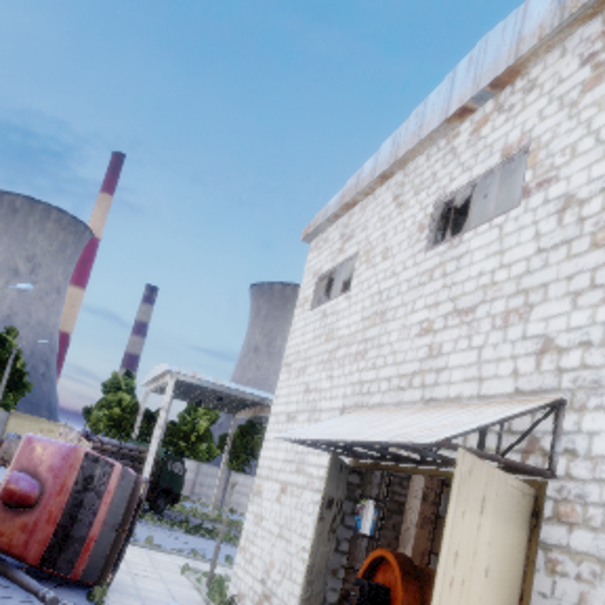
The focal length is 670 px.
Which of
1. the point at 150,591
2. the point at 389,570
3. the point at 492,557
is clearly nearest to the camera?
the point at 492,557

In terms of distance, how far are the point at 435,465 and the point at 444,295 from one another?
3.04 meters

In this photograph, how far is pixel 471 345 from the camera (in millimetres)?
10615

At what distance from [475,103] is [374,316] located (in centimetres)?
458

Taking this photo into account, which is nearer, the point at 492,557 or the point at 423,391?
the point at 492,557

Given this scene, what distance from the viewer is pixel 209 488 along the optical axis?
61.9 metres

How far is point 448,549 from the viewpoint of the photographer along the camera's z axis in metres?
5.95

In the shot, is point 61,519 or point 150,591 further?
point 150,591

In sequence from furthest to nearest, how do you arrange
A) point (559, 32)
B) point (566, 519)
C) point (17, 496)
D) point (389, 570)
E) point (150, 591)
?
point (150, 591), point (389, 570), point (17, 496), point (559, 32), point (566, 519)

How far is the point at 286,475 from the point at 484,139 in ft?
30.0

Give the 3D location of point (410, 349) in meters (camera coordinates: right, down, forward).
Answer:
(1.87, 0.88, 12.49)

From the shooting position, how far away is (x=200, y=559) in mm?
25757

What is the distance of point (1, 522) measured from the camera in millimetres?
14863

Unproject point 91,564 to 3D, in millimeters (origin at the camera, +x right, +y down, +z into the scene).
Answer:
(-5111, 6287, 15490)

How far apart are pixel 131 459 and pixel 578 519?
112 feet

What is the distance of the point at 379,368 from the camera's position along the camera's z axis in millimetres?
13525

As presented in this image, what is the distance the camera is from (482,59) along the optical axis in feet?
41.7

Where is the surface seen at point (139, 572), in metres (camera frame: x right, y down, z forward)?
(-5.00, 8.20, 19.74)

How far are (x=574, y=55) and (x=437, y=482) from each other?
1373 centimetres

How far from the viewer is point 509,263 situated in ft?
34.0

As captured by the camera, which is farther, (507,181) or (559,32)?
(507,181)

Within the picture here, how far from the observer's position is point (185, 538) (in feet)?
104

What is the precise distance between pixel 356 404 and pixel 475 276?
13.8ft
